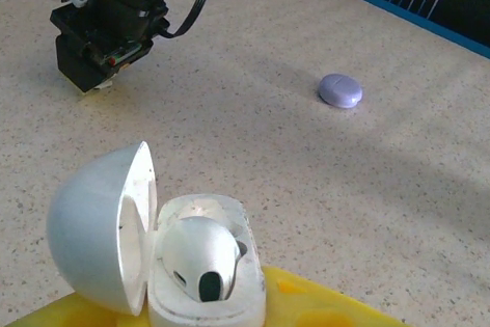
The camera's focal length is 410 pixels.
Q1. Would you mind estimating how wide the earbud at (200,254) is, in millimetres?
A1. 14 millimetres

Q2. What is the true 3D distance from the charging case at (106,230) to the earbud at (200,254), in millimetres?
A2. 16 millimetres

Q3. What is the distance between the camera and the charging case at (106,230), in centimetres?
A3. 6.3 centimetres

